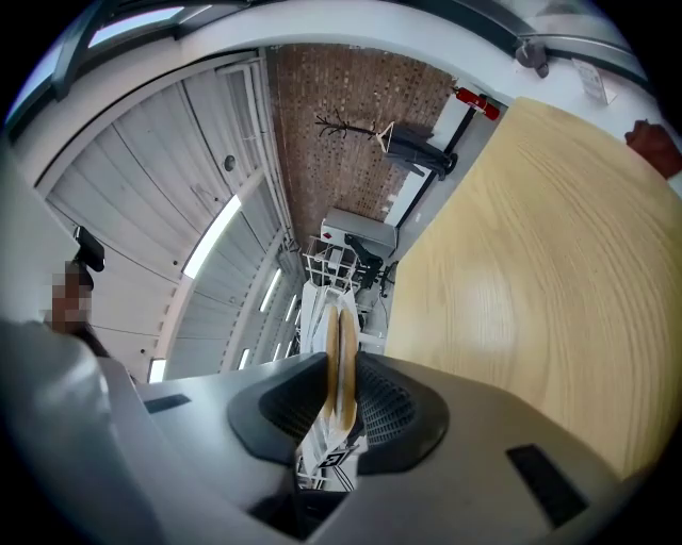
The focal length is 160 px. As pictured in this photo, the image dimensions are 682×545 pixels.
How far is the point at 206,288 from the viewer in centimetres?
198.2

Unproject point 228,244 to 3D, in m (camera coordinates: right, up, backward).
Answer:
(-1.826, 0.468, -2.264)

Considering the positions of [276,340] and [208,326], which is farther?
[276,340]

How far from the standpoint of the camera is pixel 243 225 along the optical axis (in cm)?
249.3

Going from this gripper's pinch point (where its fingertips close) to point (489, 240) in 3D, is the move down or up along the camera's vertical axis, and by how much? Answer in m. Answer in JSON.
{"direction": "up", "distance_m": 0.103}

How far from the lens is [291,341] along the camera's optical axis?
13.546ft

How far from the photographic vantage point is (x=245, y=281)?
3.065 metres

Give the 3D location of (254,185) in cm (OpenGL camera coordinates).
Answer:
(-137.3, 137.3, -215.8)

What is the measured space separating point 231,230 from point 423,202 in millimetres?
2967

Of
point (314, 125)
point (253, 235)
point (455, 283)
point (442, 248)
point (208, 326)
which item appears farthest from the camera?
point (253, 235)

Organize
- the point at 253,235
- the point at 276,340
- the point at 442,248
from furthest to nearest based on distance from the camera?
the point at 276,340, the point at 253,235, the point at 442,248

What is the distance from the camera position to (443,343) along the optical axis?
0.231 metres

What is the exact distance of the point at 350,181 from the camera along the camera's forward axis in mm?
2376

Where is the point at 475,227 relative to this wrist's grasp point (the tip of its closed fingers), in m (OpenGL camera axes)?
(0.237, 0.132, -0.118)

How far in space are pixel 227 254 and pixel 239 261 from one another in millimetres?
371

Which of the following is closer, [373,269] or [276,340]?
[373,269]

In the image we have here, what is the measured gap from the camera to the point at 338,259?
387.7cm

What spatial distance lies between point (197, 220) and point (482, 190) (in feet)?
8.032

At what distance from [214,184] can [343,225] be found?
2059mm

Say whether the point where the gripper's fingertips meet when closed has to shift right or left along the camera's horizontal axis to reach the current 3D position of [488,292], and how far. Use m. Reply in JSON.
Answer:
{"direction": "right", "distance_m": 0.206}

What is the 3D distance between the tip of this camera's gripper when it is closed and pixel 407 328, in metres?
0.330

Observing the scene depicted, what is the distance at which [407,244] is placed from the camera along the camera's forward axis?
92.36 inches

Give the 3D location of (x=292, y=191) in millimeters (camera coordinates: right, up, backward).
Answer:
(-942, 1570, -2806)

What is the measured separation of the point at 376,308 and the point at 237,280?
2.706 metres

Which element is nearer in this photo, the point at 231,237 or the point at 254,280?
the point at 231,237

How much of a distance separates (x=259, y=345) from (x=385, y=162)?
189.54 inches

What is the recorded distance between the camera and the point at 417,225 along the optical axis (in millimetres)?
2153
